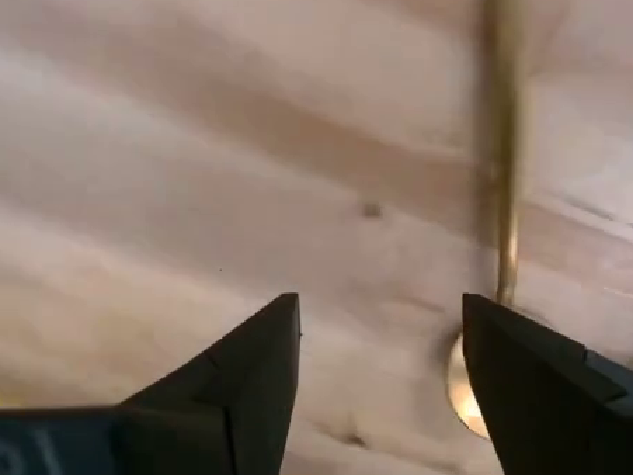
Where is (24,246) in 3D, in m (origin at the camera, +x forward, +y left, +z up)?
(0.133, 0.083, -0.003)

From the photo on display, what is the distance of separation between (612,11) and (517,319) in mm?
75

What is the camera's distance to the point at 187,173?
0.122 m

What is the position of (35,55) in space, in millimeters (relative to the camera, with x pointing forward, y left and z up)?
(110, 67, 43)

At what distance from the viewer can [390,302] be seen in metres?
0.136

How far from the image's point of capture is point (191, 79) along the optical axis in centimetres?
11.1

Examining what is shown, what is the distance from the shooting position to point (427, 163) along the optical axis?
0.385 feet

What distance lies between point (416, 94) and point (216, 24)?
50 mm

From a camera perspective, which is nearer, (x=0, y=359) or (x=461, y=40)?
(x=461, y=40)

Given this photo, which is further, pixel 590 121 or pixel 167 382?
pixel 590 121

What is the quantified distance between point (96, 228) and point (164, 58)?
0.169 feet

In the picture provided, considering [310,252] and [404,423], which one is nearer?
[310,252]

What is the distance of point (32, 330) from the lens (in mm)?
146

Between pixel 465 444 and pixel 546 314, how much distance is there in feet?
0.195

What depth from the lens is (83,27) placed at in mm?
107

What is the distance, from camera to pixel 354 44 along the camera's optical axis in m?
0.106

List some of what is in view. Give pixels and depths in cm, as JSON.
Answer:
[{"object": "gold spoon", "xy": [501, 162], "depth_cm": 11.6}]

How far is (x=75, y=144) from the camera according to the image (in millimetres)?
119
